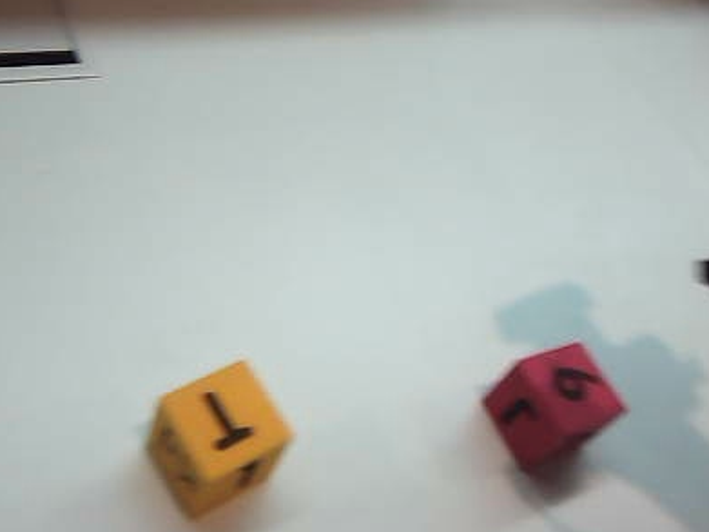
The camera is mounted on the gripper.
Grasp planning: width of the red foam letter block at (555, 398)? (in inches) Digits only.
2.7

